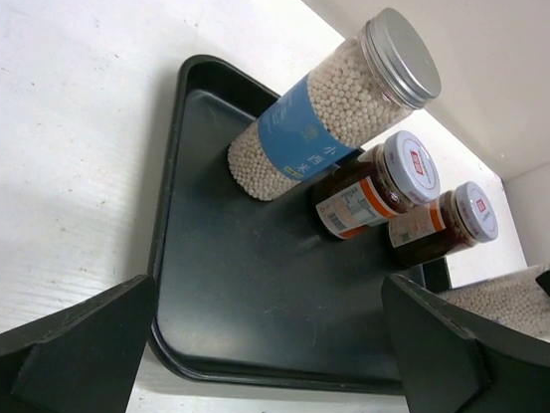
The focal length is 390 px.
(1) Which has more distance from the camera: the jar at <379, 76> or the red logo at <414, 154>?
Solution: The red logo.
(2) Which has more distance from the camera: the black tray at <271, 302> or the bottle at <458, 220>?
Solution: The bottle.
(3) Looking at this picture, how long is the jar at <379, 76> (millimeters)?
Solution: Around 154 millimeters.
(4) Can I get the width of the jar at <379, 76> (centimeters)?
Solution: Around 5.6 centimeters.
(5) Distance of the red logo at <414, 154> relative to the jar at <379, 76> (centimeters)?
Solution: Around 11.2 centimeters.
